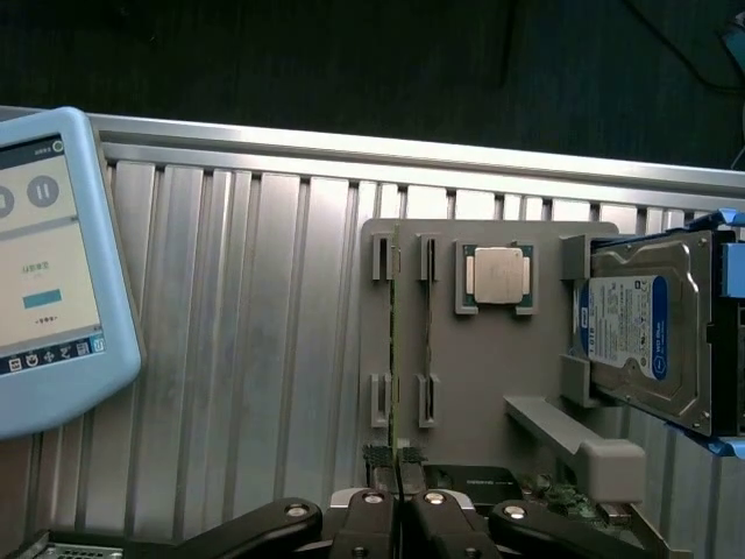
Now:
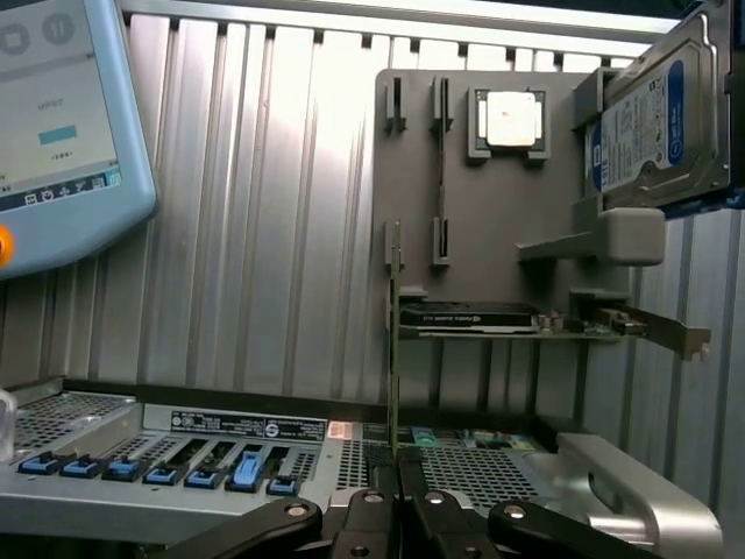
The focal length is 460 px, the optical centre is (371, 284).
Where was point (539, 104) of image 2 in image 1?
[527, 259]
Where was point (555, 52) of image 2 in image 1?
[544, 198]
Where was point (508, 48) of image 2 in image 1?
[496, 193]
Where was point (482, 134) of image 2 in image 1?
[469, 290]
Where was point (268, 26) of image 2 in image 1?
[254, 172]
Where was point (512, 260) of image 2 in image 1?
[500, 411]
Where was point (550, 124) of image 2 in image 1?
[537, 278]
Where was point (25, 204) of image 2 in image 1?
[9, 370]
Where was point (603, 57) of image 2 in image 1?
[592, 202]
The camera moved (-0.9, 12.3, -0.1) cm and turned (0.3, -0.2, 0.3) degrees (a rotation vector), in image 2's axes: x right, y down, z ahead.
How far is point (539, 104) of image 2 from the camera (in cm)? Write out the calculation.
Match in image 1: (527, 259)
Lens distortion: small
Corrected for the turn = (527, 259) rotated by (-0.3, 0.2, -0.3) degrees = (529, 261)
Shift in y = 261 - 104 = 157 px
Pixels from centre = 261 - 284 = -23 px
Depth = (focal length * move down - pixels from centre * move ahead) / shift = (460 * 12.3 - (-23) * (-0.1)) / 157 = (5658 - 2.3) / 157 = 5655.7 / 157 = 36.0 cm
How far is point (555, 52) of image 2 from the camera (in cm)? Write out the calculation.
Match in image 1: (544, 198)
Lens distortion: small
Corrected for the turn = (544, 198) rotated by (-0.3, 0.2, -0.3) degrees = (545, 199)
Shift in y = 199 - 52 = 147 px
Pixels from centre = 199 - 284 = -85 px
Depth = (focal length * move down - pixels from centre * move ahead) / shift = (460 * 12.3 - (-85) * (-0.1)) / 147 = (5658 - 8.5) / 147 = 5649.5 / 147 = 38.4 cm
